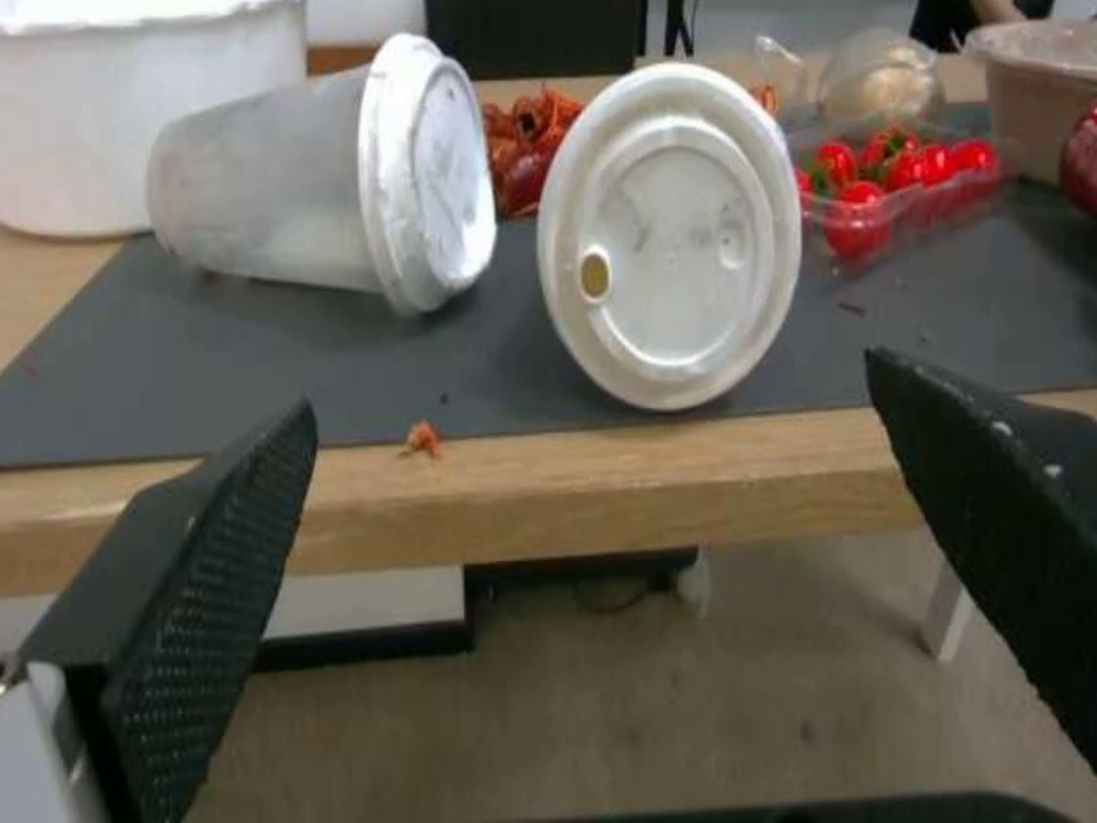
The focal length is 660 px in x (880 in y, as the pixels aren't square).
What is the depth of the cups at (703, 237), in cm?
21.9
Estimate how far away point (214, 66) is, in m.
0.359
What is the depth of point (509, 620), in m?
1.192
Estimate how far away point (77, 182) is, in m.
0.357
